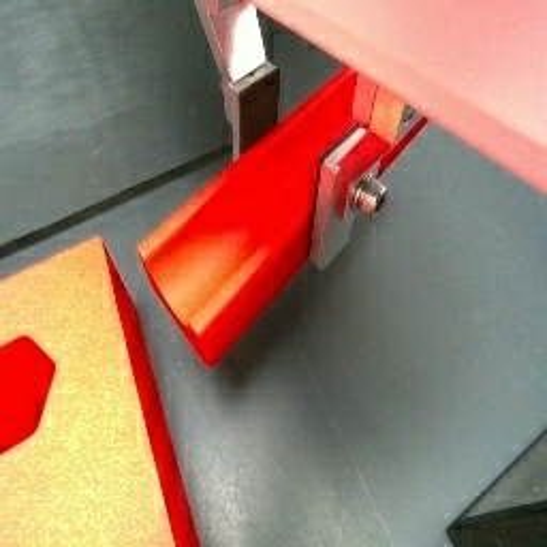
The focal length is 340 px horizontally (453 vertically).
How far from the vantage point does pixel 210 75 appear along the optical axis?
0.225 metres

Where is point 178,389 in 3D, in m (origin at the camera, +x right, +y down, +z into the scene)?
(-0.046, 0.044, 0.172)

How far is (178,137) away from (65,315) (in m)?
0.124

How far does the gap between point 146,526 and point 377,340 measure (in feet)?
0.430

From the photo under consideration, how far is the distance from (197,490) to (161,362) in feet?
0.173

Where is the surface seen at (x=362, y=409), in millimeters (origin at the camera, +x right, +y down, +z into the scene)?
(48, 50, 168)

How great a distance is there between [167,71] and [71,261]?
121 millimetres

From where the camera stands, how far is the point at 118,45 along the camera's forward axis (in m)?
0.204

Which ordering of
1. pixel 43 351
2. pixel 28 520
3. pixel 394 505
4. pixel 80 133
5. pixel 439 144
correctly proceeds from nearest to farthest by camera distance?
pixel 28 520
pixel 43 351
pixel 394 505
pixel 80 133
pixel 439 144

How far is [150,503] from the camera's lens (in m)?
0.105

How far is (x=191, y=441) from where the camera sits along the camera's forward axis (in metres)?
0.161

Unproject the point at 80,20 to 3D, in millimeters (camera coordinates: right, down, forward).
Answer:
(-110, -113, 195)

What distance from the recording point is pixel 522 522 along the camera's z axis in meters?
0.104

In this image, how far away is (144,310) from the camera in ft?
0.624

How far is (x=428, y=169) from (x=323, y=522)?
19.0 centimetres

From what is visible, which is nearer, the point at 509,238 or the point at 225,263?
the point at 225,263

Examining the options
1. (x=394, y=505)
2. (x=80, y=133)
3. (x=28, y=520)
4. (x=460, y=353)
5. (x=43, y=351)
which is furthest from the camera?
(x=80, y=133)

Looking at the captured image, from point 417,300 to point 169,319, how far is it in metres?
0.143

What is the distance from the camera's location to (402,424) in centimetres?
16.5

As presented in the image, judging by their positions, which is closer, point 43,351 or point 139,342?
point 43,351

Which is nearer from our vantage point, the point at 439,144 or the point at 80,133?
the point at 80,133

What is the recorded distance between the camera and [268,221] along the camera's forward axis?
12.0cm

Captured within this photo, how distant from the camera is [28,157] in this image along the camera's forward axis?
19.8 cm
